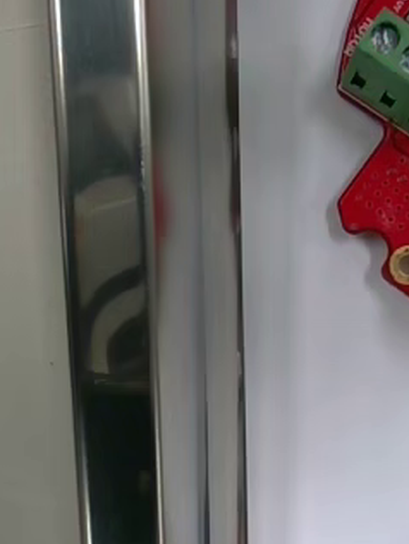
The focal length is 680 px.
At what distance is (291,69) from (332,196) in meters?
0.020

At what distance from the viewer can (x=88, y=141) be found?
3.26 inches

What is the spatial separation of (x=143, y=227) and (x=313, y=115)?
0.038 m

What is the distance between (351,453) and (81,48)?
0.254ft

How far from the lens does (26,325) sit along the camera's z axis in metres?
0.115

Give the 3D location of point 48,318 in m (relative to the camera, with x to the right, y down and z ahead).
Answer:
(-0.027, 0.008, 0.115)

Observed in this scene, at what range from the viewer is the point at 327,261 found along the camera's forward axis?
110 mm

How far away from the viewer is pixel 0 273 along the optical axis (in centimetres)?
11.4

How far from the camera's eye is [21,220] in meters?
0.112

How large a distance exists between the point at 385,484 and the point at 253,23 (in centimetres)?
7.8

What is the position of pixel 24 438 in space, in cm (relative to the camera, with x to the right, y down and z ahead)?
(-3.2, 3.0, 11.9)

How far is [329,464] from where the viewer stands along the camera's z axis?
11.6 centimetres

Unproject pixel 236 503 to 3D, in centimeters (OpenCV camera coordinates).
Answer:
(0.6, 4.0, 11.5)

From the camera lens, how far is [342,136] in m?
0.107

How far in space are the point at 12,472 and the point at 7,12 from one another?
0.078m

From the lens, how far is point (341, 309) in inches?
4.38

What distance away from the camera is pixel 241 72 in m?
0.106

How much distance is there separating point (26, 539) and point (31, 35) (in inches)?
3.49
